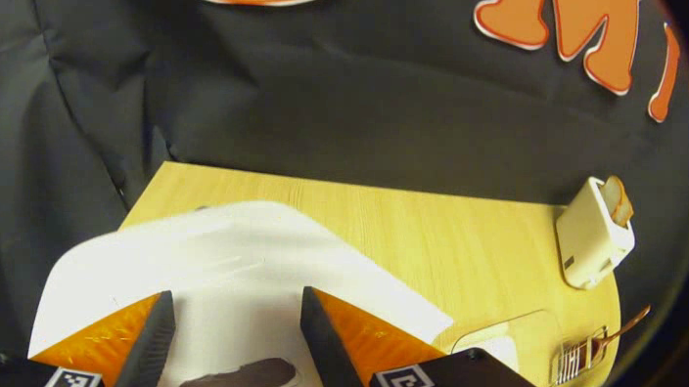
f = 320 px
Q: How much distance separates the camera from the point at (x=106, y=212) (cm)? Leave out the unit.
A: 57.5
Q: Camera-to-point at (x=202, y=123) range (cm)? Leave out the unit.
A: 49.8
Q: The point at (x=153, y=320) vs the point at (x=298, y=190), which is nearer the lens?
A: point at (x=153, y=320)
